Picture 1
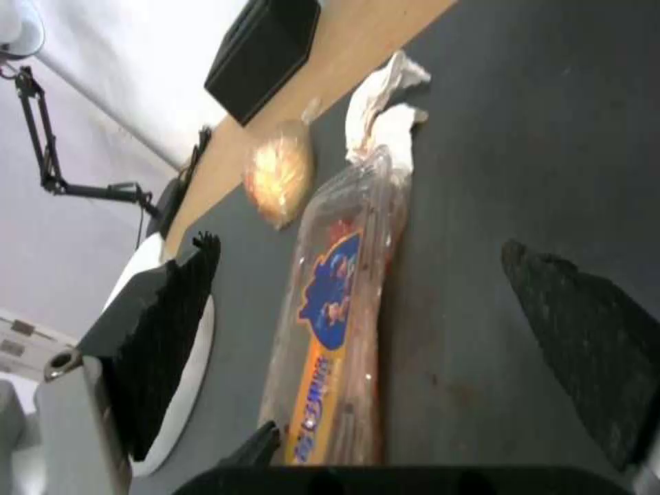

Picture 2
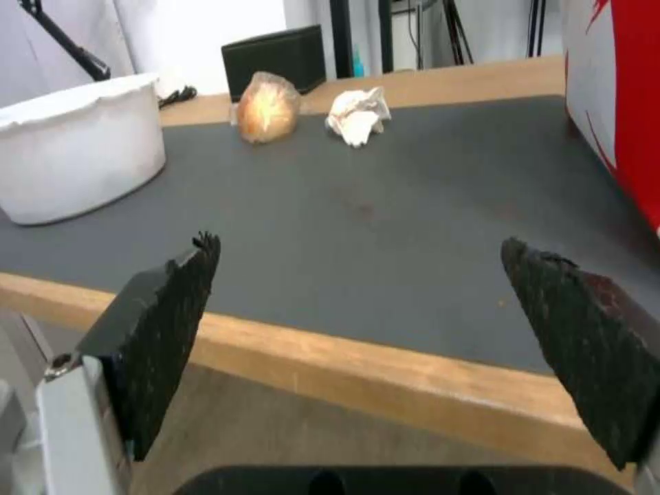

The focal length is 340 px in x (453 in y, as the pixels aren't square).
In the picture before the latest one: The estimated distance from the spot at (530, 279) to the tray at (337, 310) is 139 millimeters.
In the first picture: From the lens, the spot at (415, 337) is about 220 millimeters away.
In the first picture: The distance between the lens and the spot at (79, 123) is 907 millimeters.
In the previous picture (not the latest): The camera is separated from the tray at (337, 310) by 229 millimeters.
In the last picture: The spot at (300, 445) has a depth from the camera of 1047 millimeters.
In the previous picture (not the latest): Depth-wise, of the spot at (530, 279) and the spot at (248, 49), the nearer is the spot at (530, 279).
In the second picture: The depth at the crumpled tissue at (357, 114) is 439 millimeters.
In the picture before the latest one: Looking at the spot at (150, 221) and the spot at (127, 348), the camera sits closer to the spot at (127, 348).
